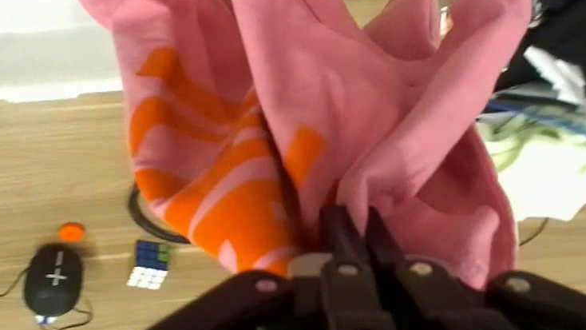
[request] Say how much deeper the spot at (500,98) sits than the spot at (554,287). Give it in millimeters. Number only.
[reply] 722
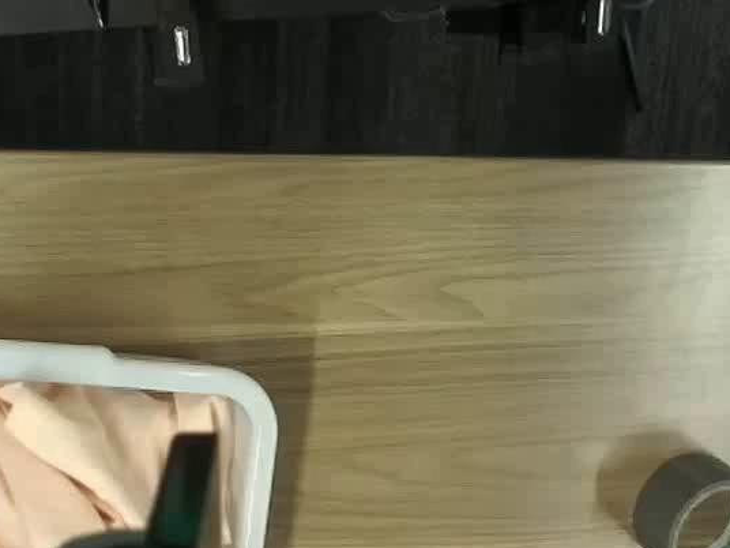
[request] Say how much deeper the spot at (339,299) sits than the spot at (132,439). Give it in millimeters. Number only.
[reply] 110
